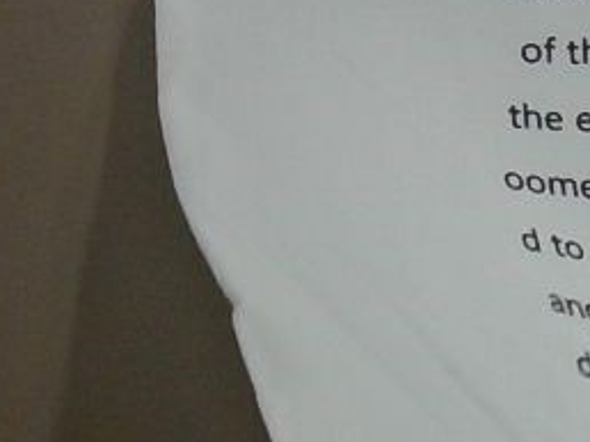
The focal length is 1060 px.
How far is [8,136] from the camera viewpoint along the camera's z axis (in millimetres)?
311

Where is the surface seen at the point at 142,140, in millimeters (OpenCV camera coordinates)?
(-42, -22, 310)

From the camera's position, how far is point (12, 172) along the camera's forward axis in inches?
12.10

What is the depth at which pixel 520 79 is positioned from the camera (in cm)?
30.4

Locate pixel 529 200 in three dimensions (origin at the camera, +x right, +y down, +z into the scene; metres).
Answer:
(0.064, -0.006, 0.288)

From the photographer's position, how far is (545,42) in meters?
0.308

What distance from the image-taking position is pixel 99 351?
0.294 metres

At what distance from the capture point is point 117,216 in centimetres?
30.4

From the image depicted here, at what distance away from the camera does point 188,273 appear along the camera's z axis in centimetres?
29.9

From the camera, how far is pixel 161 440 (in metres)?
0.288

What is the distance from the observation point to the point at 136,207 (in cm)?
30.4
